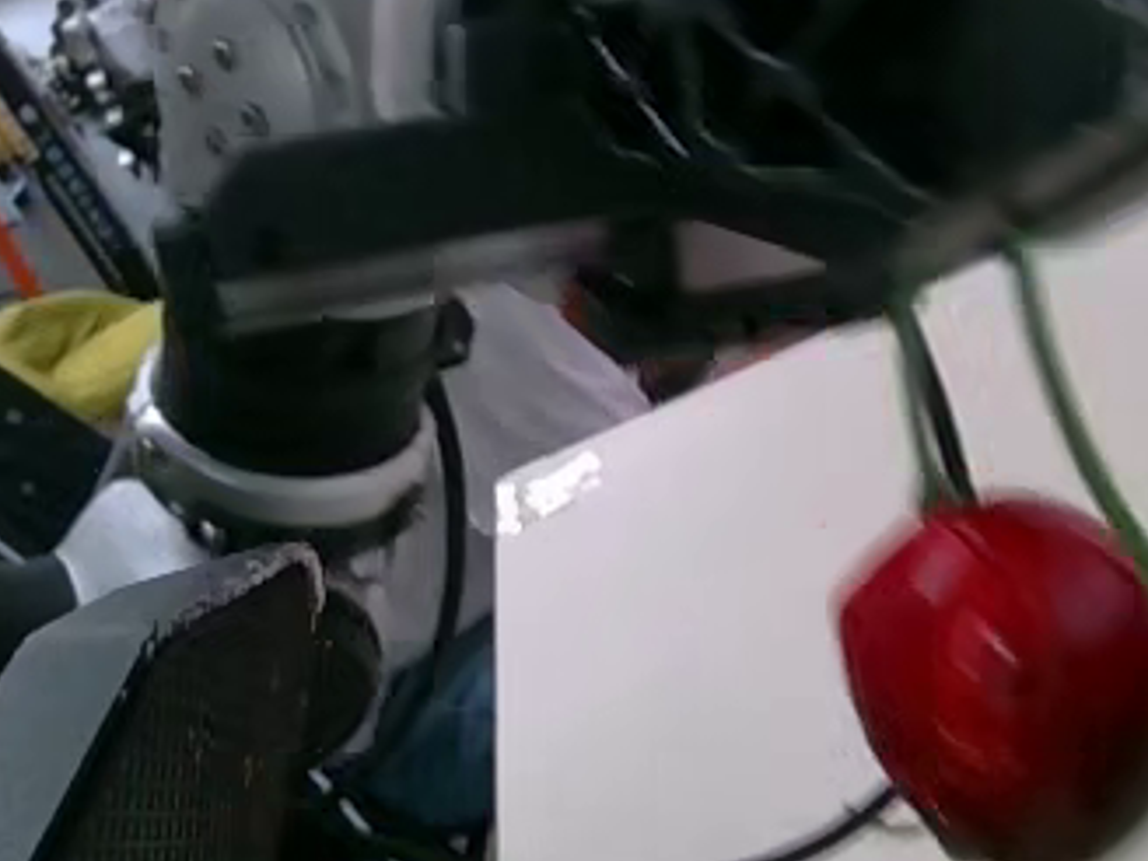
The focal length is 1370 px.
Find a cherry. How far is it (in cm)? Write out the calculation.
Position in the image: (1013, 673)
Opposite edges: (917, 524), (1118, 840)
Size in pixels = sqrt((1118 - 917)^2 + (840 - 524)^2) = 375 px
Actual size ≈ 2.5 cm
Depth = focal length * actual size / size in pixels = 1370 * 2.5 / 375 = 9.1 cm
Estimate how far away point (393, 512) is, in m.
0.309
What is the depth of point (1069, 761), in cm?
9.0
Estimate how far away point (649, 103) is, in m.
0.127
